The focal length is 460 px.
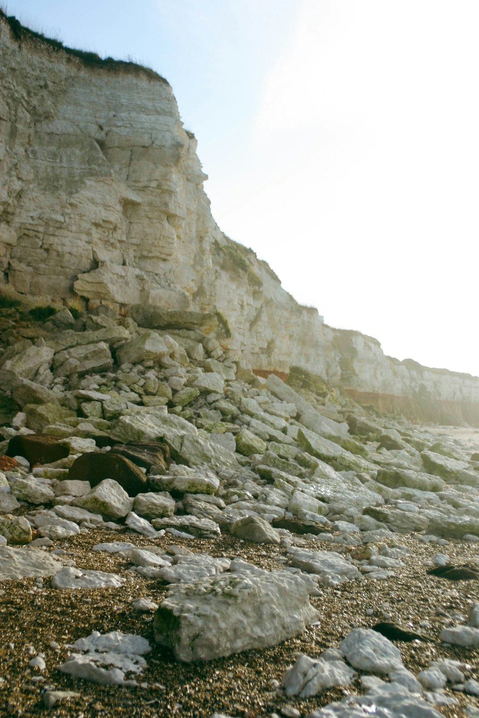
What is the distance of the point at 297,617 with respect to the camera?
2.50 meters

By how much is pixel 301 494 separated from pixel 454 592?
2704 millimetres

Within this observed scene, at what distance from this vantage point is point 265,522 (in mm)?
4590

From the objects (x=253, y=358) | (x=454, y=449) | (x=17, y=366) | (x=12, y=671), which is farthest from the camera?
(x=253, y=358)

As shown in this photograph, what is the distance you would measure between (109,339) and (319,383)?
17.2m

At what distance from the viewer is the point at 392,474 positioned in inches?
324

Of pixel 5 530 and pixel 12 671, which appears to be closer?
pixel 12 671

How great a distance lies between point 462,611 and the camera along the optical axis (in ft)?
9.91

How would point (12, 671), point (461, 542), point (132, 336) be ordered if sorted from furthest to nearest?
point (132, 336) → point (461, 542) → point (12, 671)

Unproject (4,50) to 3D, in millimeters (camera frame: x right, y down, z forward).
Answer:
(-7132, -9352, 13859)

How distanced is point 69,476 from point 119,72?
50.7 ft

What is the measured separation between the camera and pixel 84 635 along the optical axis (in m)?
2.22

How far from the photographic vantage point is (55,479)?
16.6 feet

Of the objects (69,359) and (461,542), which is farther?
(69,359)

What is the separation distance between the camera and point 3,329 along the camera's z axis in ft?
32.9

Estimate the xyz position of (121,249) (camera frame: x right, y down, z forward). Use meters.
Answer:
(-3.67, -3.40, 14.22)

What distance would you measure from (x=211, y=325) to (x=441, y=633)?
32.6ft

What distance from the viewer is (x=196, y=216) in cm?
1708

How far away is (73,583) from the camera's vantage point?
110 inches

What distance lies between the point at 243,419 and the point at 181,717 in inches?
278

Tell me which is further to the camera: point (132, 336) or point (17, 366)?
point (132, 336)

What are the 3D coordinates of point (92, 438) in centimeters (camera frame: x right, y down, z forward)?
(-209, 113, 651)

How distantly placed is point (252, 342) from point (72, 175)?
13410 millimetres
